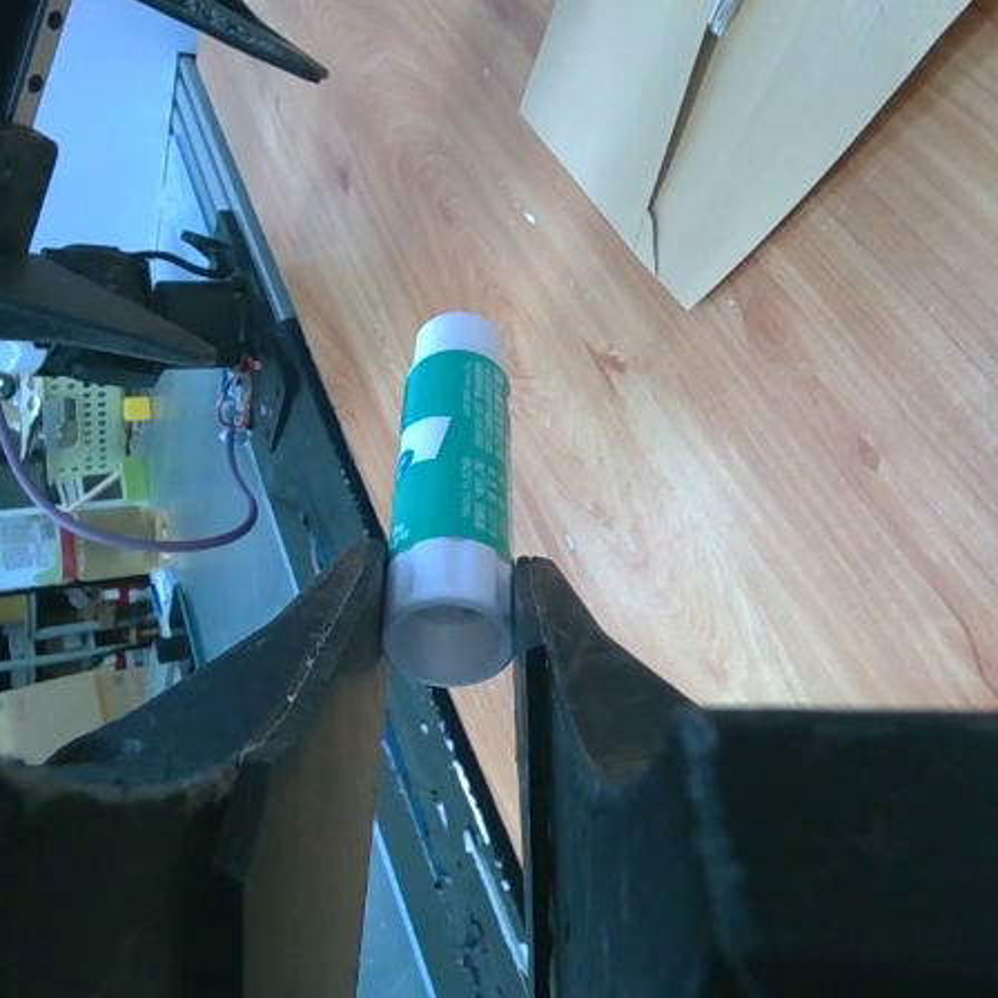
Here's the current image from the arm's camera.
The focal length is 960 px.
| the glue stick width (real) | 17 mm |
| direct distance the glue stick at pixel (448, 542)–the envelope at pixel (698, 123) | 196 mm |
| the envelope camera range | 282 mm |
